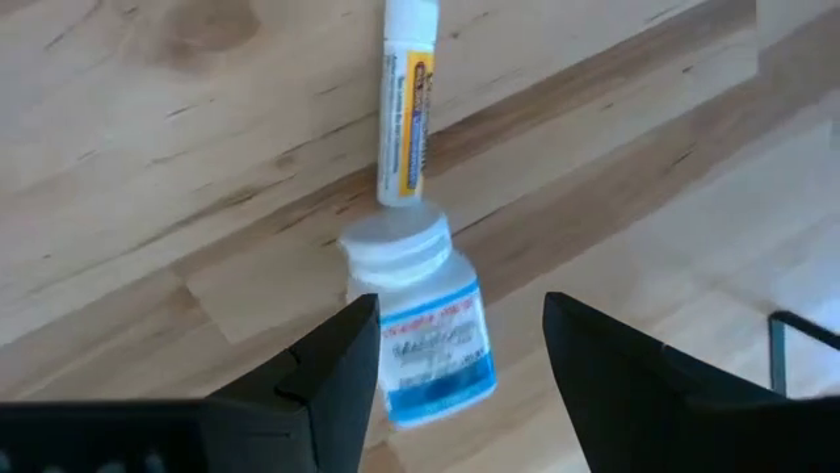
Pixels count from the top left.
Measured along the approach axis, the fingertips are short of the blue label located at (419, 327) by 34 mm.
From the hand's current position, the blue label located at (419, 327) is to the left.
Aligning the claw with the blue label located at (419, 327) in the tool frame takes 14 mm left and 27 mm down.
